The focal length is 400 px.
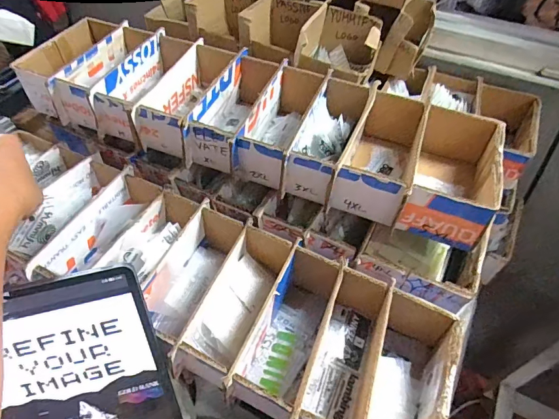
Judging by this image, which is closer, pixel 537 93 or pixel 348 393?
pixel 348 393

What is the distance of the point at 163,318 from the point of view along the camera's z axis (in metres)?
0.443

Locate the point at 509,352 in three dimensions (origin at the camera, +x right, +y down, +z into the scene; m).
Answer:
(0.621, 0.387, 1.093)

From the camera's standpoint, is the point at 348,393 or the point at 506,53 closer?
the point at 348,393

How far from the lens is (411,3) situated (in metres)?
0.644

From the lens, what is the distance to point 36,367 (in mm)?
358

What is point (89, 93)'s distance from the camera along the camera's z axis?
0.496 meters

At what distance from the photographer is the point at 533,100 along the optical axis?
2.037 ft

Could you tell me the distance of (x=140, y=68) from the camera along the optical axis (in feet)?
1.889

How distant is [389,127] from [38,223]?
45.4 cm

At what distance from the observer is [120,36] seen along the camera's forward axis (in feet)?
1.999

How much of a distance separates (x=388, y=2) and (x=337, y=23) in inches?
3.20

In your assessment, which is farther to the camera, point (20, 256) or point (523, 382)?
point (523, 382)

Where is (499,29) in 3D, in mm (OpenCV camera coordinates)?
(383, -314, 703)

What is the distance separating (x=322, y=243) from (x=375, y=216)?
0.069 meters

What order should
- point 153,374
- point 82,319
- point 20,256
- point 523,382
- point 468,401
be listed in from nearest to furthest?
1. point 82,319
2. point 153,374
3. point 20,256
4. point 523,382
5. point 468,401

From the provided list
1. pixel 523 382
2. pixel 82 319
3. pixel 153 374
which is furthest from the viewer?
pixel 523 382

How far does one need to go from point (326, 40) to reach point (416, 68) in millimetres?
165

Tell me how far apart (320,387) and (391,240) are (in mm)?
205

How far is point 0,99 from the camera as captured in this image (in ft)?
3.236

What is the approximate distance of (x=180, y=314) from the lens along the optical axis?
45.0 centimetres

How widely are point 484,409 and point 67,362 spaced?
3.999 ft

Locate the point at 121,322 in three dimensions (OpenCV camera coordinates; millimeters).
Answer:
(-142, 102, 361)
